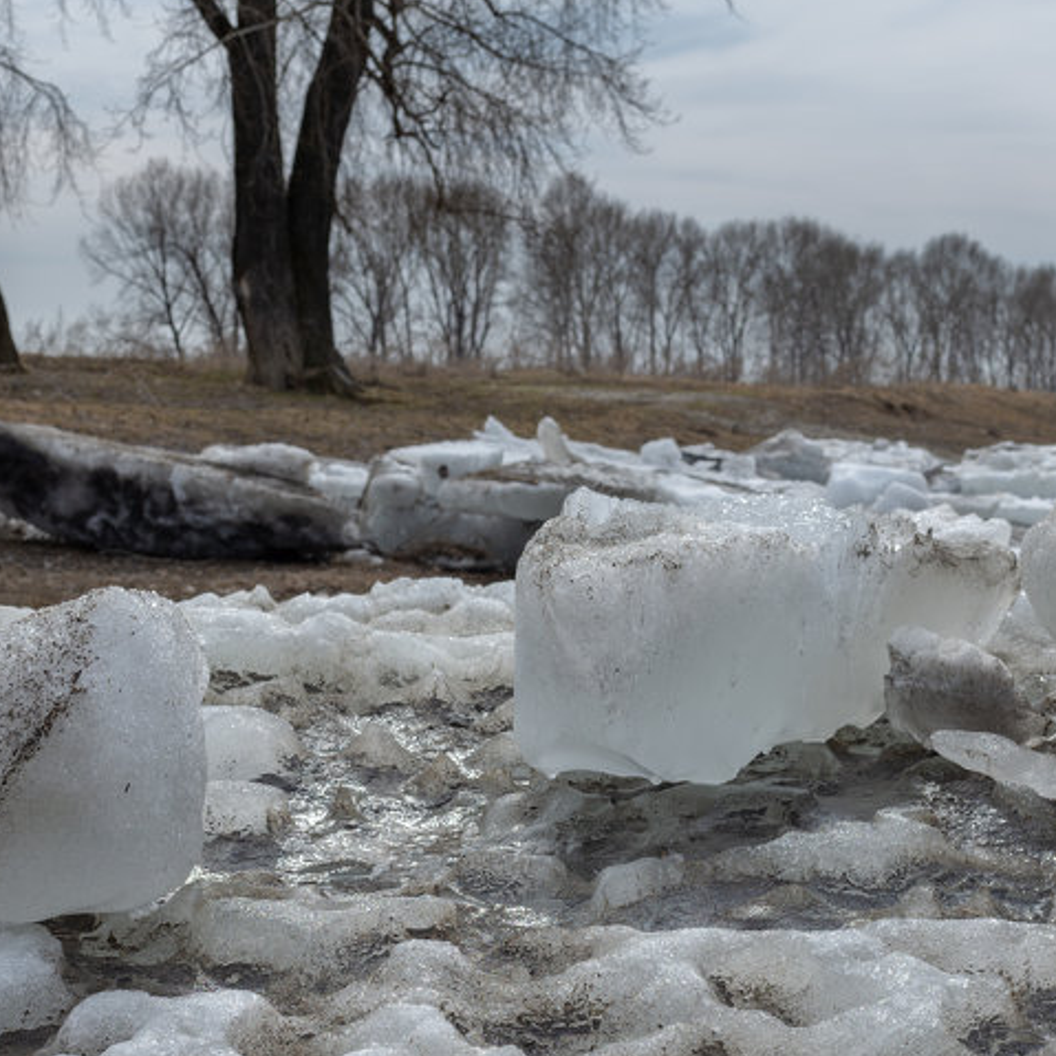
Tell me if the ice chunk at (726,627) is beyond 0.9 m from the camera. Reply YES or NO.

YES

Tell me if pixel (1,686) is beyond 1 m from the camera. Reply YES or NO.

YES

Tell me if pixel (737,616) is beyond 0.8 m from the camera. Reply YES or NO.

YES

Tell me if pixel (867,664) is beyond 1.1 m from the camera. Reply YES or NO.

YES

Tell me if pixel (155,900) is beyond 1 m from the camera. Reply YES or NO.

YES

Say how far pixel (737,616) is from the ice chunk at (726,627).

~12 mm

